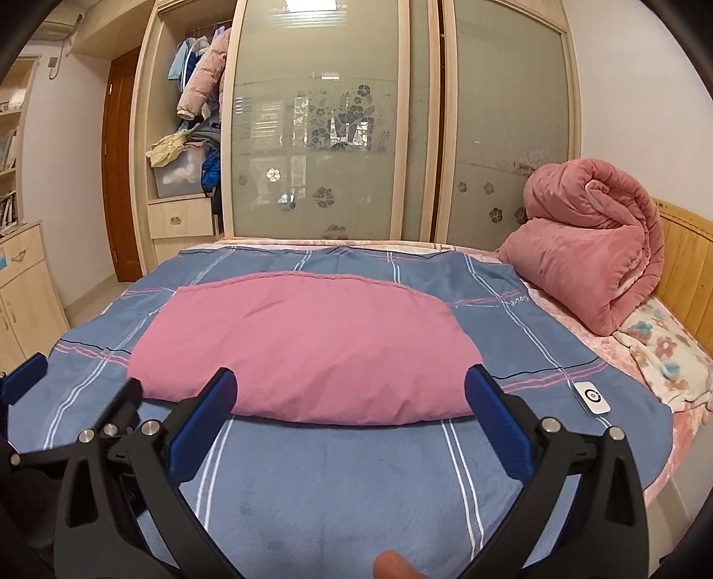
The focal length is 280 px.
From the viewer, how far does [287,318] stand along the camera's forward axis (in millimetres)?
436

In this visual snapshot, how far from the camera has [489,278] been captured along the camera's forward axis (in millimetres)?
870

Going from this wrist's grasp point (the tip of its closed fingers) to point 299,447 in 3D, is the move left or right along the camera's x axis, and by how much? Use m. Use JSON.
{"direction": "left", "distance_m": 0.071}

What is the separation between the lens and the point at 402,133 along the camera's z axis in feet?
3.466

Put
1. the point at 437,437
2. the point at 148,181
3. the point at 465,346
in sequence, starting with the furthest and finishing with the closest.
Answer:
the point at 148,181, the point at 465,346, the point at 437,437

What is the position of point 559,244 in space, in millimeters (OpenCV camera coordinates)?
(676, -153, 706)

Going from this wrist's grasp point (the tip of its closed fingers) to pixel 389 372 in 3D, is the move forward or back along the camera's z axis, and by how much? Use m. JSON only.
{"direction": "forward", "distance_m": 0.232}

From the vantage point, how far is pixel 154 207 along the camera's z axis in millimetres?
1199

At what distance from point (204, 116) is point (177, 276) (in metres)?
1.032

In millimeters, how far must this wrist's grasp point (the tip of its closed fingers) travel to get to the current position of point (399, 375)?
252

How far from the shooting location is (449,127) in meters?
1.035

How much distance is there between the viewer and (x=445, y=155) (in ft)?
3.606

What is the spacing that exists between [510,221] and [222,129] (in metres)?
1.487

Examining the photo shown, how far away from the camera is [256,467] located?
276 mm

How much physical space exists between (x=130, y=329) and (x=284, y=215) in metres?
0.877

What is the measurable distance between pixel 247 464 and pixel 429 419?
257 millimetres

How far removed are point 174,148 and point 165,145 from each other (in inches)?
2.93

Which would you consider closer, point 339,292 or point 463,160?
point 339,292

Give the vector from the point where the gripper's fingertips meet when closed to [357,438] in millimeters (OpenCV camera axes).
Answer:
(6, 165, 208)

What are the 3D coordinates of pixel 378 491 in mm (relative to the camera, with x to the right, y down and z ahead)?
(30, 239, 263)

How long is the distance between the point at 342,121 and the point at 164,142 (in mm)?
960

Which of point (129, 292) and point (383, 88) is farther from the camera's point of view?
point (383, 88)

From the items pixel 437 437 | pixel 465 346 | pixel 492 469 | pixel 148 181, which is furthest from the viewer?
pixel 148 181

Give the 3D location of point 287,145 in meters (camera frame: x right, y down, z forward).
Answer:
(-0.288, -0.642, 1.074)

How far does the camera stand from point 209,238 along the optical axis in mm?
1289

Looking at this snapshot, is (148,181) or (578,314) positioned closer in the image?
(578,314)

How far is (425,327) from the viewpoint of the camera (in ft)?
1.460
